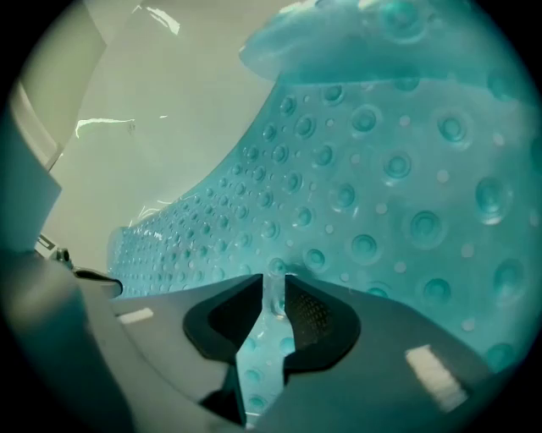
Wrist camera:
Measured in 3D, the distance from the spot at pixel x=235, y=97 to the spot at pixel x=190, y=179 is 0.182 m.
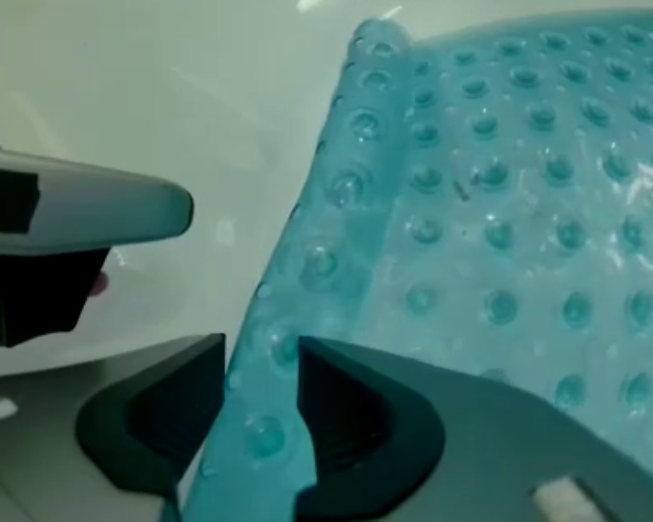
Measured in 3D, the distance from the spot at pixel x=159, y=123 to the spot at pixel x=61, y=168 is 0.205 m.
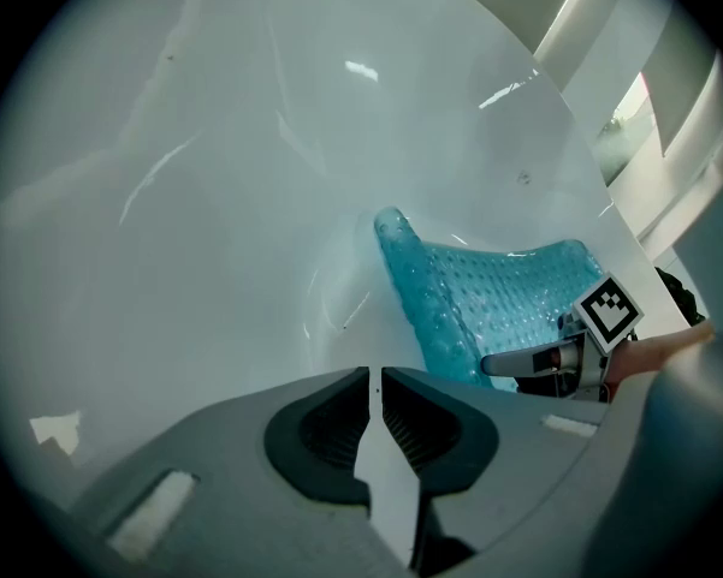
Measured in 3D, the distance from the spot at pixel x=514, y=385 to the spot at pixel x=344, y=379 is 0.342 m.
